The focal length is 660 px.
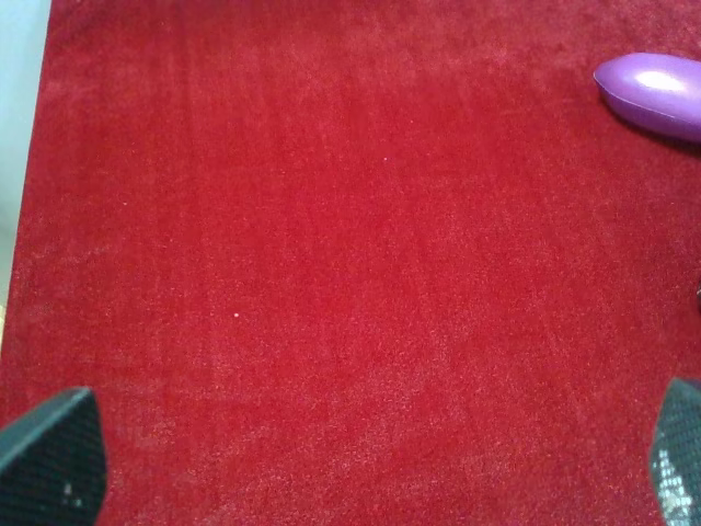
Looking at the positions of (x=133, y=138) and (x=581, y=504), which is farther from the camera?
(x=133, y=138)

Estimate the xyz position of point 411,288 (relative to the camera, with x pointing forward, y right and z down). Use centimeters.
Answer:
(38.2, 3.2, 1.5)

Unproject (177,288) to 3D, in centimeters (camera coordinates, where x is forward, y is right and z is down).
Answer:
(38.9, -10.4, 1.5)

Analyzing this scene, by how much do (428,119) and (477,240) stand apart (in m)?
0.106

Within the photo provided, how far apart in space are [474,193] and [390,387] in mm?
143

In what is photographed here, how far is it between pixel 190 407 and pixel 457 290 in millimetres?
159

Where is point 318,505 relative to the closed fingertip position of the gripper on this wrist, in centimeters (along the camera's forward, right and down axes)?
(19.3, -2.1, 8.4)

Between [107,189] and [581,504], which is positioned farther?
[107,189]

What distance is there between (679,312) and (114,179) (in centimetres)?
35.3

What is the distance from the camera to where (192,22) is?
53.4 cm

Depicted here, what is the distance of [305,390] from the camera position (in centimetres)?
34.9

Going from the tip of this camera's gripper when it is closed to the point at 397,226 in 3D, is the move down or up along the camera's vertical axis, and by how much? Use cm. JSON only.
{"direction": "up", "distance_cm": 5.3}

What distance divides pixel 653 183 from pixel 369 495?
0.857ft

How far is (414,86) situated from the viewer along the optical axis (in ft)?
1.571

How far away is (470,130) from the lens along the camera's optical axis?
0.451 m

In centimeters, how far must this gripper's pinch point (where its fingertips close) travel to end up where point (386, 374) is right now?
23.1

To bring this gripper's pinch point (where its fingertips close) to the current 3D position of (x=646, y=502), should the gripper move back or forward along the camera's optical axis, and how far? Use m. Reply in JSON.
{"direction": "back", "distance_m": 0.026}

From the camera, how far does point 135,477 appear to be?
10.4 centimetres

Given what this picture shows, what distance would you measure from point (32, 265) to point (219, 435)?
0.164 metres

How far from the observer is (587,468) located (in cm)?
11.9

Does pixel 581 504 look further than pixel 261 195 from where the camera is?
No

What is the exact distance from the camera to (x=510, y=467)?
322 millimetres

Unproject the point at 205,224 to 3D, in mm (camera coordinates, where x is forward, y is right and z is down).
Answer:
(416, -94, -25)

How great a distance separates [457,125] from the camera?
1.492ft

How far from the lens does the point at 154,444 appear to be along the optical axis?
111 millimetres
